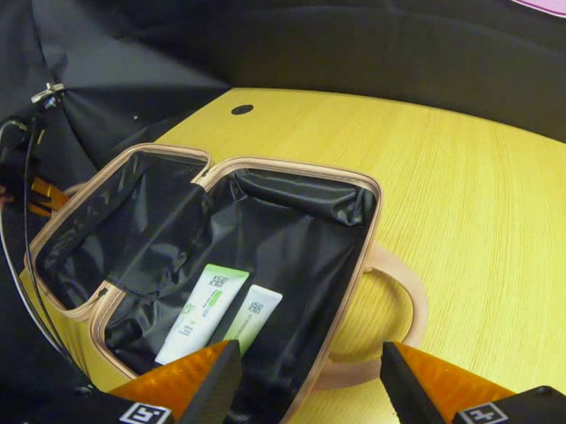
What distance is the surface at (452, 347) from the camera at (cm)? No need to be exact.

It's roughly 21 cm from the lens.

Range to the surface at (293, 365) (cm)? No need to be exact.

Somewhere near 21 cm.

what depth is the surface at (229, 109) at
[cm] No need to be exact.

I'd say 65 cm.

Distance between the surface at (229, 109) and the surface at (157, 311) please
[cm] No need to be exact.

They're about 55 cm apart.

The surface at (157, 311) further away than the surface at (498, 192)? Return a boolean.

False

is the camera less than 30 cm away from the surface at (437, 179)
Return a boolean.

False

